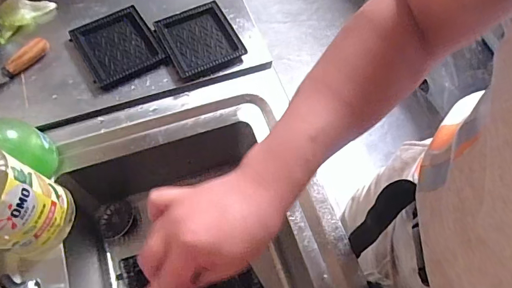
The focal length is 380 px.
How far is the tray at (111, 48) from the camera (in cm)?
67.2
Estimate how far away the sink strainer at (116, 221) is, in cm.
74.6
